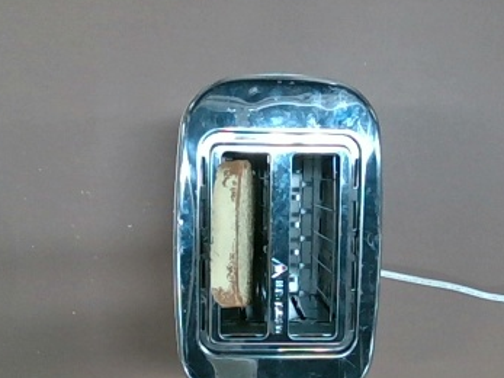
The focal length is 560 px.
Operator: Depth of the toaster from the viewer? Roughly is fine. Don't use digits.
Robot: Four hundred fifteen millimetres.
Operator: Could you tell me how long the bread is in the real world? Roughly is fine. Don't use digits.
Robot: One hundred millimetres.
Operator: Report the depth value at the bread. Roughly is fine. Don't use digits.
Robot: Three hundred seventy-four millimetres.
